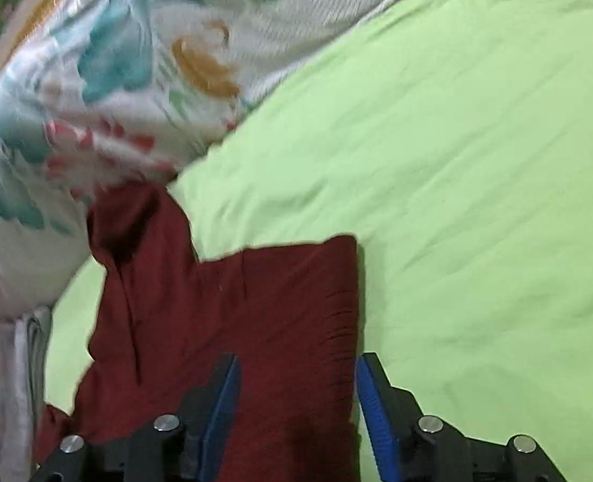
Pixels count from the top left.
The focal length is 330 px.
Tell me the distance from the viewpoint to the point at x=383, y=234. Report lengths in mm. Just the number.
204

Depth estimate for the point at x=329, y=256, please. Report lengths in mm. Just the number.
210

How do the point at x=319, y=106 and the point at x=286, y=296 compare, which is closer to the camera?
point at x=286, y=296

